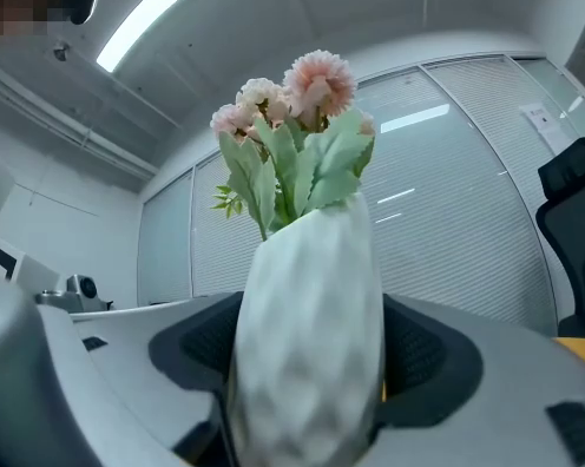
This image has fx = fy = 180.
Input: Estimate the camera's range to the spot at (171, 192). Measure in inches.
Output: I'd say 65.9 inches.
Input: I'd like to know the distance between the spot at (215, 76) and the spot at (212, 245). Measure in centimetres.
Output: ~214.6 centimetres
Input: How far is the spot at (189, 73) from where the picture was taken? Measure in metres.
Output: 1.553 metres, roughly.
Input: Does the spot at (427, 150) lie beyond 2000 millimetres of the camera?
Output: No
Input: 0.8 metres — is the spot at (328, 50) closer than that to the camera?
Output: No
